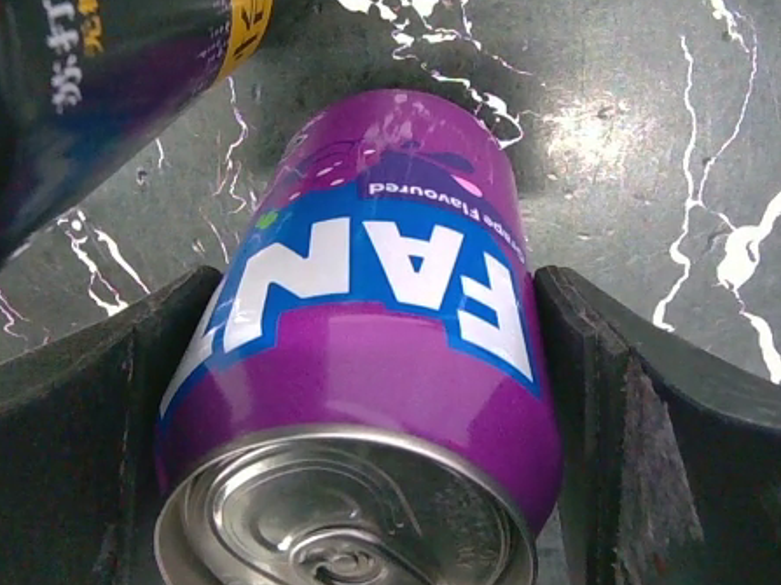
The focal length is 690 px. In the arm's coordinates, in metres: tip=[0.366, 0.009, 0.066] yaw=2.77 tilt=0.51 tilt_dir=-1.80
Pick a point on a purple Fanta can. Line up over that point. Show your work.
Purple Fanta can: pixel (362, 447)
Going straight down, the gripper lands at: (378, 277)
Gap right in the image ~ 0.005 m (measured in the arm's xy plane; from this camera angle, the point appears left of the landing spot)
Gap up in the image ~ 0.010 m (measured in the arm's xy plane; from this camera angle, the point appears below the landing spot)
Image right, in the arm's axes = (cos(yaw), sin(yaw)) = (cos(2.77), sin(2.77)) = (-0.932, 0.363)
Image up, in the arm's axes = (-sin(yaw), cos(yaw)) = (-0.363, -0.932)
Move = gap right * image right + gap up * image up = 0.005 * (-0.932, 0.363) + 0.010 * (-0.363, -0.932) = (-0.008, -0.008) m
Goal = tip + move = (0.366, 0.009) + (-0.008, -0.008) = (0.358, 0.001) m
Distance to move = sqrt((-0.008)**2 + (-0.008)**2) = 0.011 m
Lined up before the move (within 0.02 m)? 0.011 < 0.02, so yes
